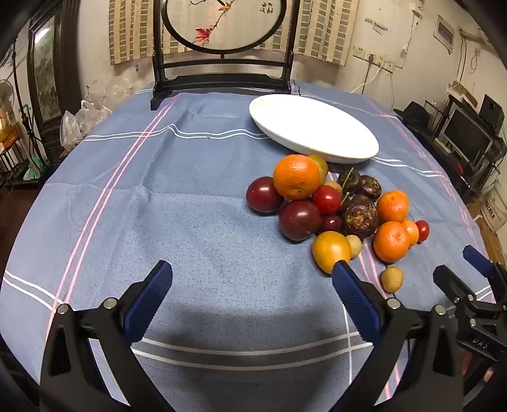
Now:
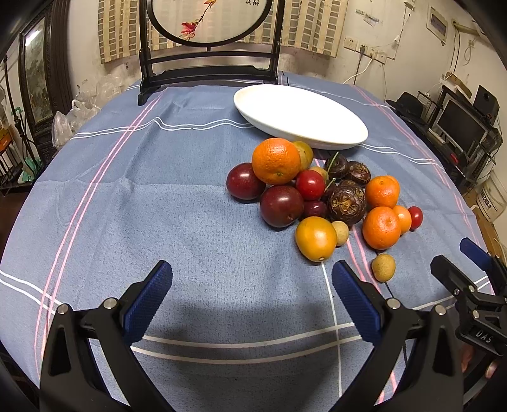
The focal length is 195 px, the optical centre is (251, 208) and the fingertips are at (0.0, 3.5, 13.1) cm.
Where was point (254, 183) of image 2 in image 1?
[273, 197]
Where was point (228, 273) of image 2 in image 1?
[249, 283]
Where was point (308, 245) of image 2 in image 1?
[325, 258]
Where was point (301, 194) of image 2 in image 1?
[319, 209]
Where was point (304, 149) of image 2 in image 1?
[321, 164]
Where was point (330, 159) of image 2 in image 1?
[344, 174]
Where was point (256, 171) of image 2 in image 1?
[277, 186]
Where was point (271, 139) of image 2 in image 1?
[292, 155]
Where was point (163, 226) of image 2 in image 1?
[183, 236]
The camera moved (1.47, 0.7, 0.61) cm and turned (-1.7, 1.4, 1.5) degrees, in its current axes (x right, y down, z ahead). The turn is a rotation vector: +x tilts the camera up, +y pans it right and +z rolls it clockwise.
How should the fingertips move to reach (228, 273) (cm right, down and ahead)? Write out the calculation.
Match in image 1: (249, 283)
Lens distortion: small
With the camera's turn undone = (249, 283) rotated by (1.7, -1.4, -1.5) degrees = (246, 277)
Disparity in x = 246 - 228 = 18 px
Pixels from centre = 246 - 251 = -5 px
Depth = (focal length · move right - pixels from centre · move ahead) / disparity = (195 · 1.47 - (-5) · 0.61) / 18 = (286.65 - (-3.05)) / 18 = 289.7 / 18 = 16.1 cm
Right of the camera ≈ -1.9 cm
Down from the camera ≈ 5.6 cm
Offset = (right, down, depth) - fingertips = (-1.9, 5.6, 16.1) - (0.0, 3.5, 13.1) = (-1.9, 2.1, 3.0) cm
Between the fingers? no
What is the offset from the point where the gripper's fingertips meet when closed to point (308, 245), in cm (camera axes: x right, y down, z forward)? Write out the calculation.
Match in image 1: (325, 258)
Lens distortion: too large to triangulate
Estimated depth ≈ 15.1 cm
Right of the camera ≈ 4.6 cm
Down from the camera ≈ 3.0 cm
Offset = (right, down, depth) - fingertips = (4.6, 3.0, 15.1) - (0.0, 3.5, 13.1) = (4.6, -0.5, 2.0) cm
Between the fingers? no
